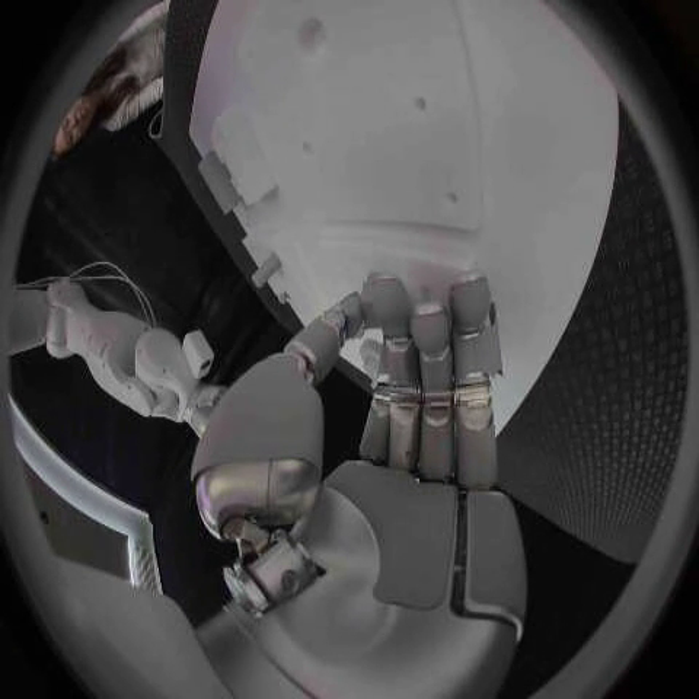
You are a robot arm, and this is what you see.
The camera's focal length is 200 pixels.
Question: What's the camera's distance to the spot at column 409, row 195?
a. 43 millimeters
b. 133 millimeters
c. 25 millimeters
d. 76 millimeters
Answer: d

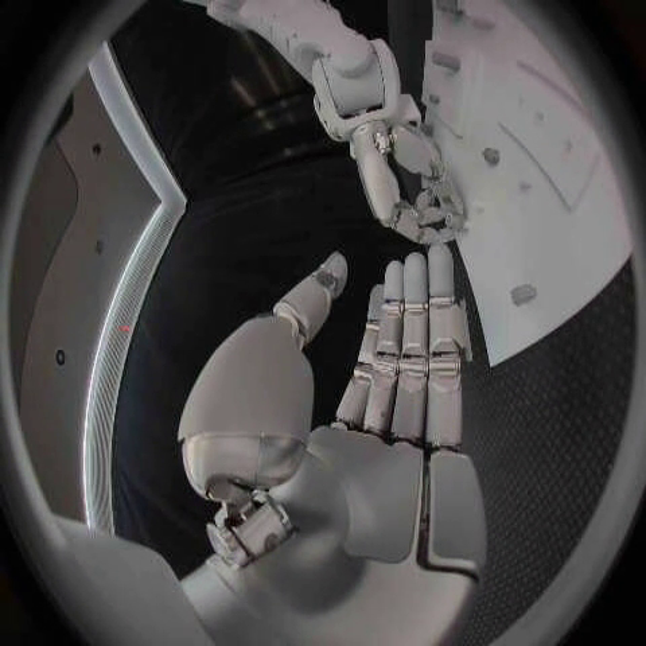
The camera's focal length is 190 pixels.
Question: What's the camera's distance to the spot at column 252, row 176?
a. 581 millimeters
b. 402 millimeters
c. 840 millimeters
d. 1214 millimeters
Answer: d

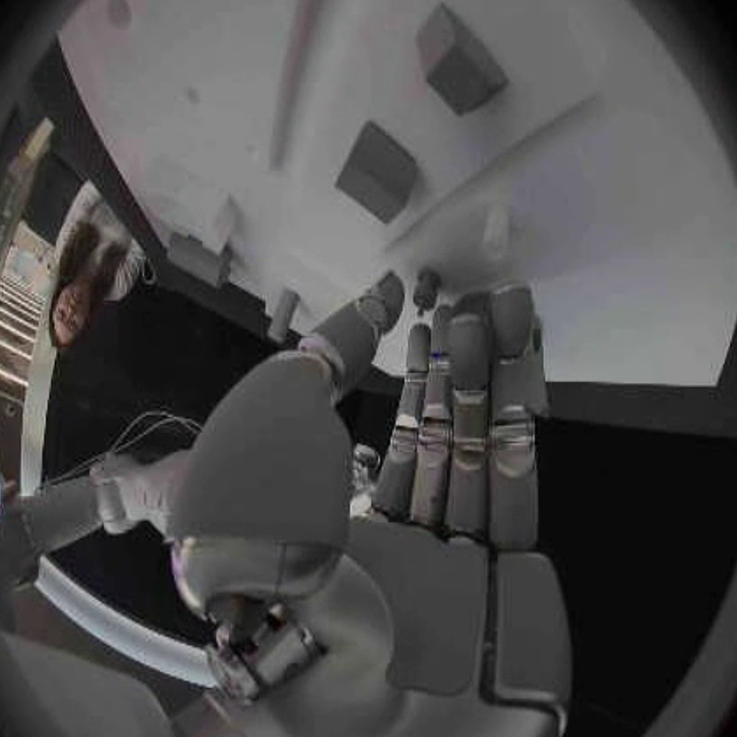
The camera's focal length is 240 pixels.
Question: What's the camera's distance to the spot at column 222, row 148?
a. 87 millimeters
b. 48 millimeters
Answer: a

